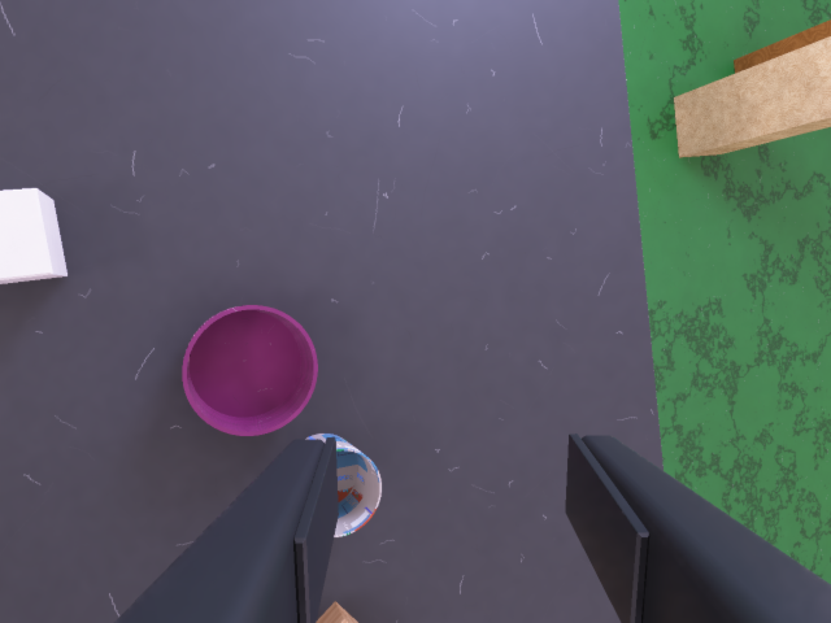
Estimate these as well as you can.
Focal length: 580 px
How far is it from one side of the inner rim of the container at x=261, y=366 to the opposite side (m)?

0.08

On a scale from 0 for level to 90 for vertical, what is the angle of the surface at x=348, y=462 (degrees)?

1

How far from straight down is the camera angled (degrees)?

22

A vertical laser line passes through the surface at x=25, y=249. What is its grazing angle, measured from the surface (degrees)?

90

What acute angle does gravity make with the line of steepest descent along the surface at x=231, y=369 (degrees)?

90

